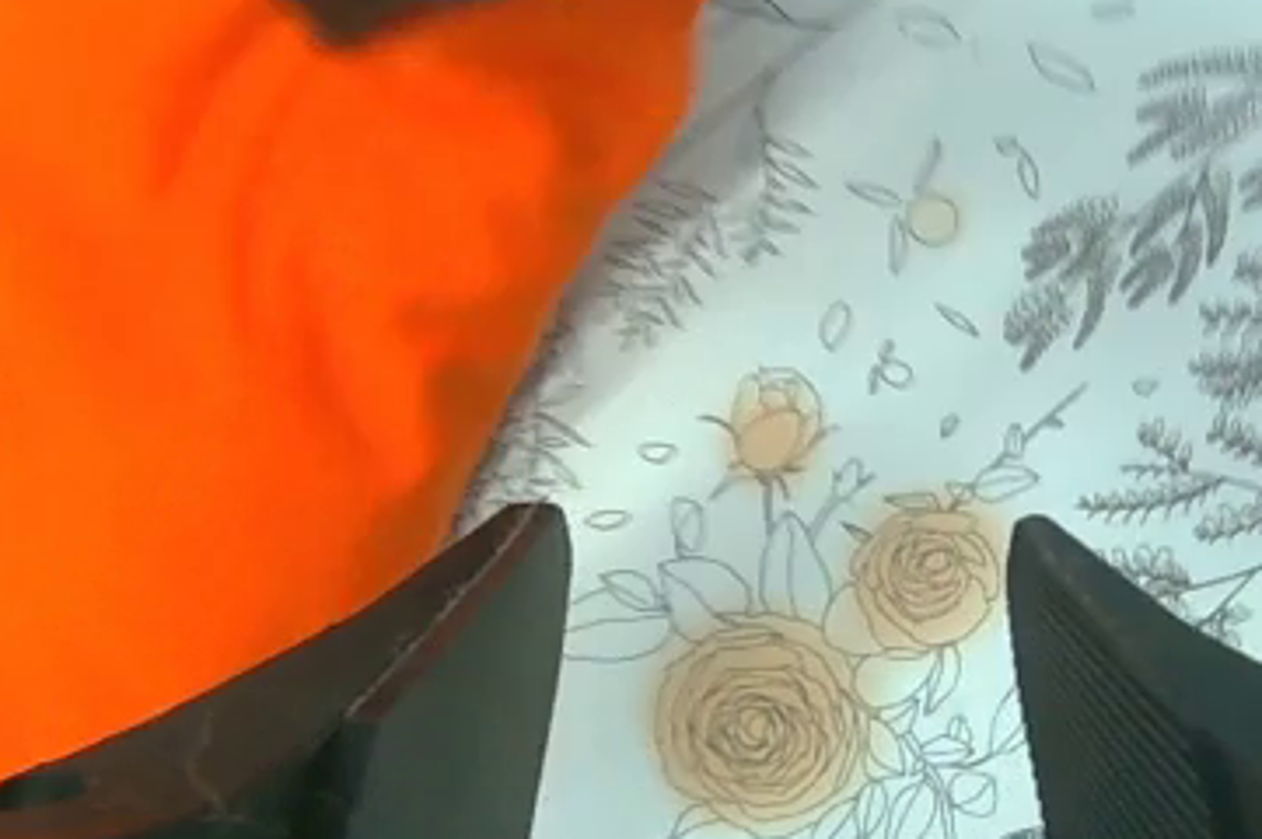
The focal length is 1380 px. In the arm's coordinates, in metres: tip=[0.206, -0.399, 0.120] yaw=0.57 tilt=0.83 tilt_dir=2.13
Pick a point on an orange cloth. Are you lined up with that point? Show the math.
Orange cloth: pixel (120, 305)
Where the gripper would land if it went straight down: (770, 453)
Gap right in the picture ≈ -0.107 m
Gap up in the picture ≈ 0.026 m
Picture right, in the arm's axes = (cos(yaw), sin(yaw)) = (cos(0.57), sin(0.57)) = (0.842, 0.540)
Picture up, in the arm's axes = (-sin(yaw), cos(yaw)) = (-0.540, 0.842)
Move = gap right × picture right + gap up × picture up = -0.107 × (0.842, 0.540) + 0.026 × (-0.540, 0.842) = (-0.104, -0.036) m
Goal = tip + move = (0.206, -0.399) + (-0.104, -0.036) = (0.102, -0.435) m
Distance to move = √((-0.104)² + (-0.036)²) = 0.110 m
Lined up (within 0.02 m)? 0.110 ≥ 0.02, so no
